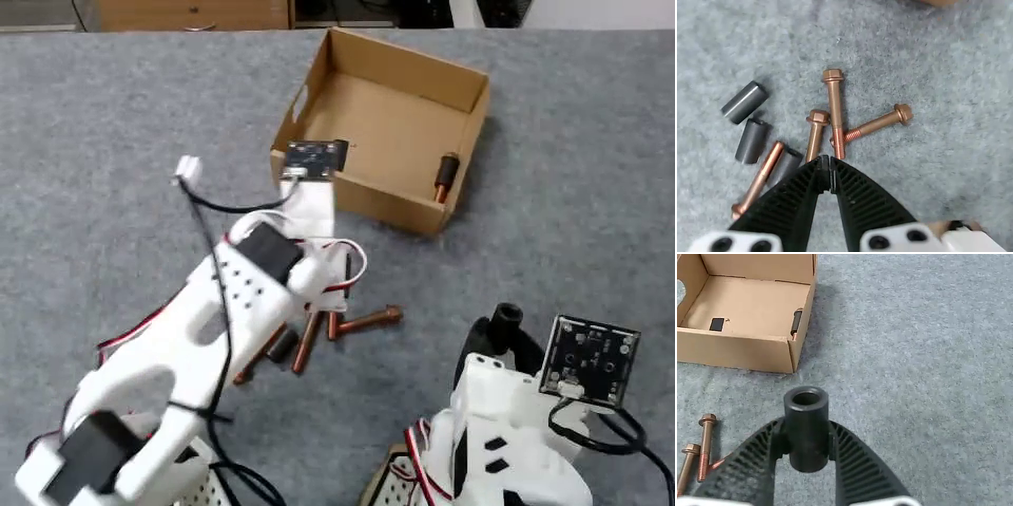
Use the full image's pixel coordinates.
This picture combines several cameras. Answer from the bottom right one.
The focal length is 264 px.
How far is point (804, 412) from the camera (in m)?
0.111
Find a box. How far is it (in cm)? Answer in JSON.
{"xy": [727, 350], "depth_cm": 31.5}
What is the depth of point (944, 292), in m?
0.412
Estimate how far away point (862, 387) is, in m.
0.338
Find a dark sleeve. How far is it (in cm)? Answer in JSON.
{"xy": [806, 420], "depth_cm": 11.3}
